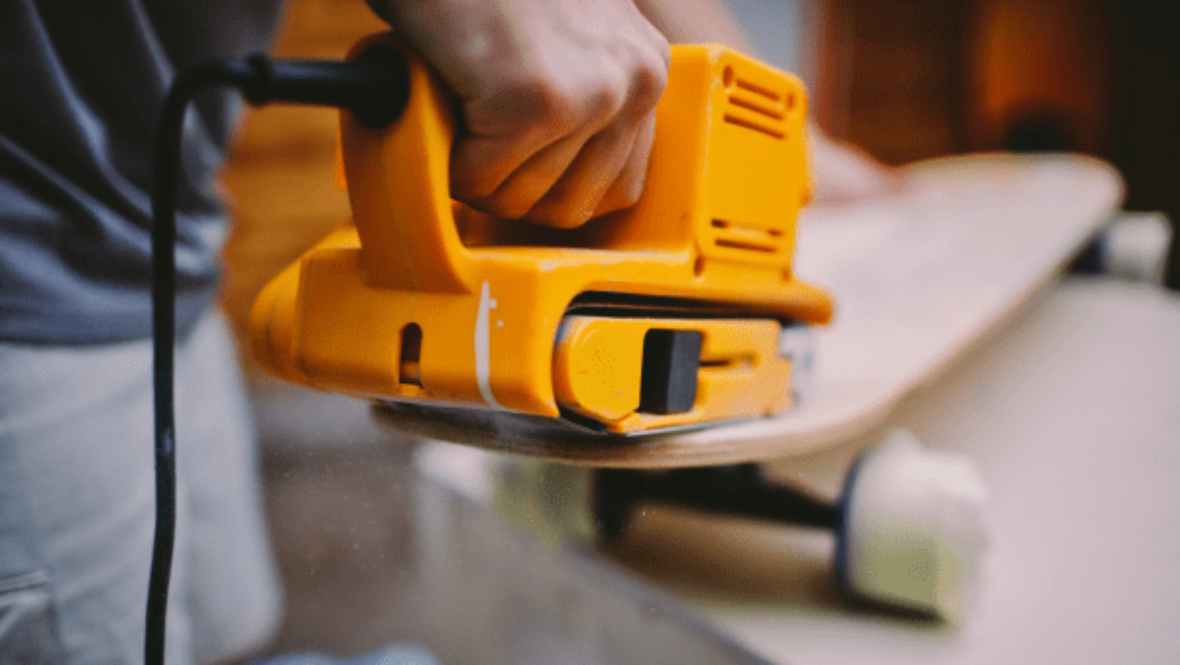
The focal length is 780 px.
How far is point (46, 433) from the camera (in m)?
0.242
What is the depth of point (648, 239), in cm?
20.6
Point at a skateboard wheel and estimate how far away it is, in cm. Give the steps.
Position in the image: (913, 528)
Endpoints: (899, 429), (923, 612)
Apparent span = √((923 − 899)² + (612 − 429)²) = 185 px
True span ≈ 6.0 cm
Distance = focal length × true span ÷ apparent span = 780 × 6.0 ÷ 185 = 25.3 cm
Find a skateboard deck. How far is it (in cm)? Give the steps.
Position in the image: (882, 309)
Endpoints: (392, 427), (1118, 185)
Apparent span = √((1118 − 392)² + (427 − 185)²) = 765 px
True span ≈ 45.7 cm
Distance = focal length × true span ÷ apparent span = 780 × 45.7 ÷ 765 = 46.6 cm
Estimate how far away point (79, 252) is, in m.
0.254
